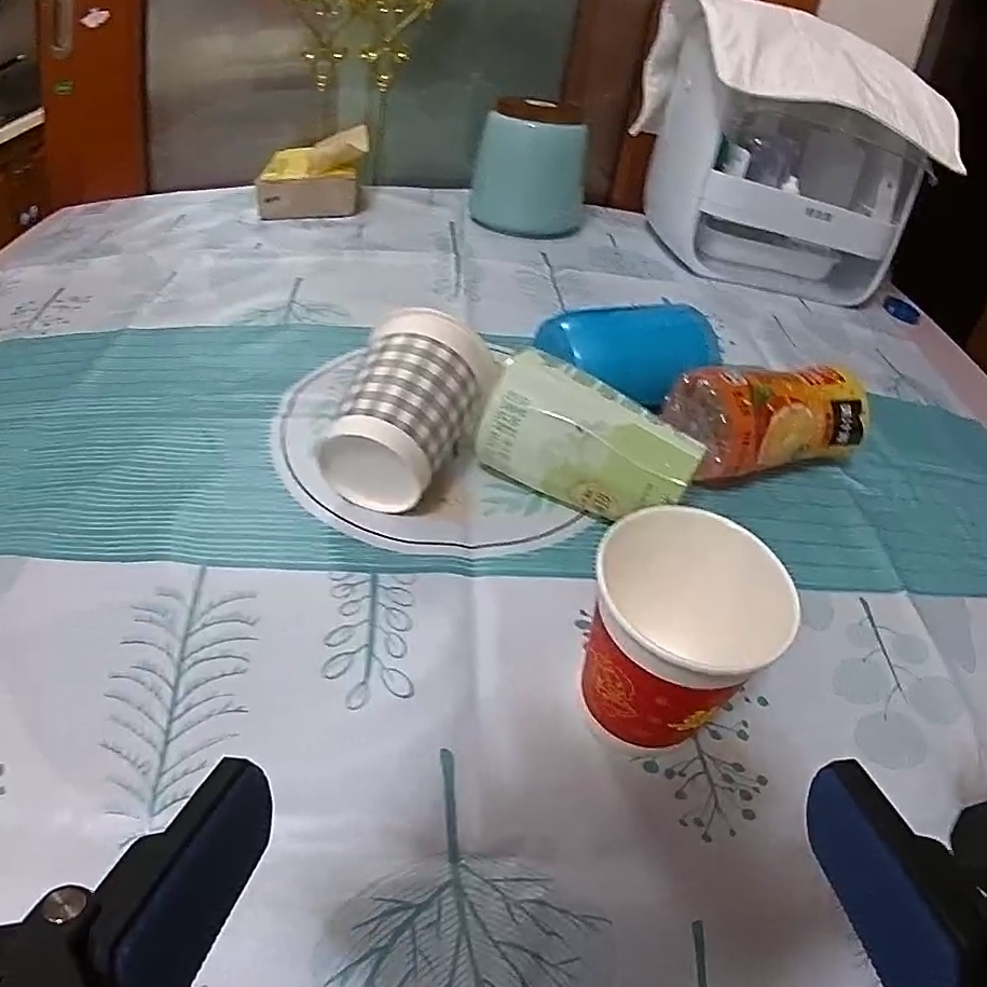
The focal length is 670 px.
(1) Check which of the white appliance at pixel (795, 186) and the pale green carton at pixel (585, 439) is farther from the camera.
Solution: the white appliance
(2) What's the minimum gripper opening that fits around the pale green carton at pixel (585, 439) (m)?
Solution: 0.06 m
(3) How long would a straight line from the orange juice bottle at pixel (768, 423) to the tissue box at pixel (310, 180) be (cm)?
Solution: 51 cm
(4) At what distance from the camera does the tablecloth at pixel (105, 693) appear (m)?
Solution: 0.23 m
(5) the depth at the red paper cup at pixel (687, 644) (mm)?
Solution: 210 mm
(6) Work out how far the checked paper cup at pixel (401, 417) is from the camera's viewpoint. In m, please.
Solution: 0.28 m
